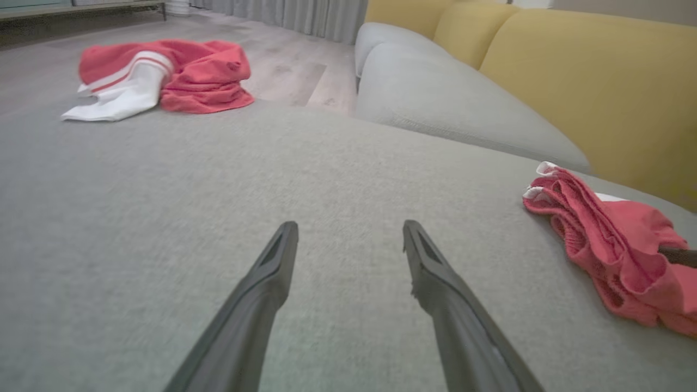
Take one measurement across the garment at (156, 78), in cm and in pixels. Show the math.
Actual span ≈ 19.5 cm
Edge pixels: (82, 85), (250, 71)
Span in pixels = √((250 − 82)² + (85 − 71)²) = 169 px
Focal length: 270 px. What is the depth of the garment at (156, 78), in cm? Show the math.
Distance = focal length × actual span / span in pixels = 270 × 19.5 / 169 = 31.2 cm
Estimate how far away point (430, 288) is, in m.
0.081
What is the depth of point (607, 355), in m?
0.165
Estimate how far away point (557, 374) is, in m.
0.150
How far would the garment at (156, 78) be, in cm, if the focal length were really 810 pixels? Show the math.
Distance = focal length × actual span / span in pixels = 810 × 19.5 / 169 = 93.5 cm
